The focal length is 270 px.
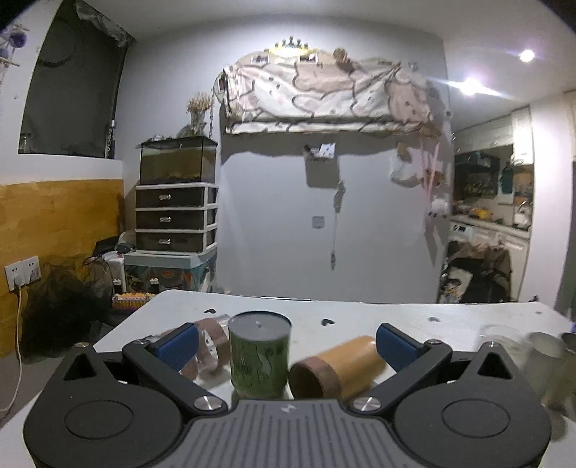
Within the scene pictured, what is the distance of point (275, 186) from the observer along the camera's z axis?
1.169 m

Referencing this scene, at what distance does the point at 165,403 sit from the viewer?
0.057 m

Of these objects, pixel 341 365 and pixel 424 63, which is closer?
pixel 341 365

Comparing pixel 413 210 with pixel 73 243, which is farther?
pixel 413 210

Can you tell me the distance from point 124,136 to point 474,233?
3.032m

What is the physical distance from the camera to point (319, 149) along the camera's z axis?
1094mm

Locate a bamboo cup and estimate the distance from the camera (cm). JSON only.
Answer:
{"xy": [337, 367], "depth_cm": 28.8}

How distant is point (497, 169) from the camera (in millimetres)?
2232

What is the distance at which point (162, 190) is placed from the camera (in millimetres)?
978

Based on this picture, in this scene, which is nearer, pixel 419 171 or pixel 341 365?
pixel 341 365

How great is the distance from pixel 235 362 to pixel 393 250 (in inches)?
42.40

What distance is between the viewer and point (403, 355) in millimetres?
109

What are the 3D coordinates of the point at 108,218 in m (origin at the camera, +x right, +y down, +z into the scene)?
(-0.881, -0.217, 1.103)

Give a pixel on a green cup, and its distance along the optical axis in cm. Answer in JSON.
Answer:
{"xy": [260, 355], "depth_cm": 27.7}

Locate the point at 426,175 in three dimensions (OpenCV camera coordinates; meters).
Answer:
(0.646, -0.404, 1.084)

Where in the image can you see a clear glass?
(209, 347)

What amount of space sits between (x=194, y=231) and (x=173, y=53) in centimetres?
102.3

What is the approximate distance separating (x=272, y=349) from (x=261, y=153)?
103.8 cm

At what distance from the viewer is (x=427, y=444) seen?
4.2 centimetres

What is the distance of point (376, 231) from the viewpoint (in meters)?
1.184

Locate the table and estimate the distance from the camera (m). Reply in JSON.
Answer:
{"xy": [360, 313], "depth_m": 0.577}
